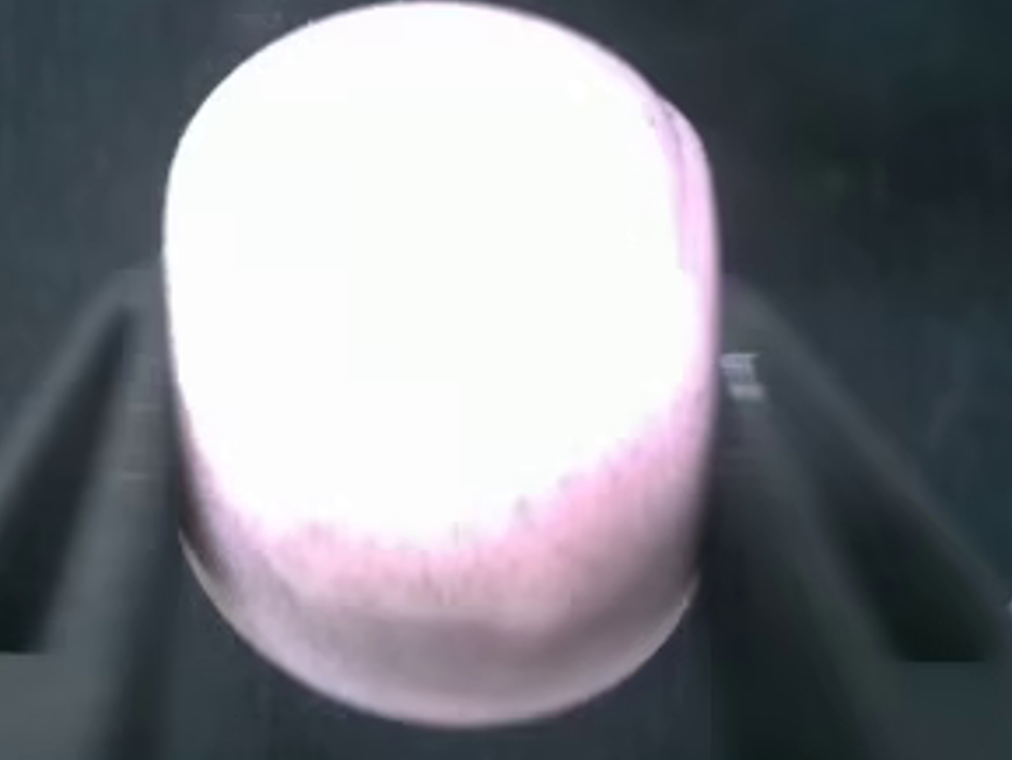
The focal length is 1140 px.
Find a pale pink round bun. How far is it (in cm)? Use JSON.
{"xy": [435, 341], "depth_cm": 9.1}
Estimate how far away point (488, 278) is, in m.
0.092
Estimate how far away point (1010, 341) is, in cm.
13.7
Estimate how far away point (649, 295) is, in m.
0.095
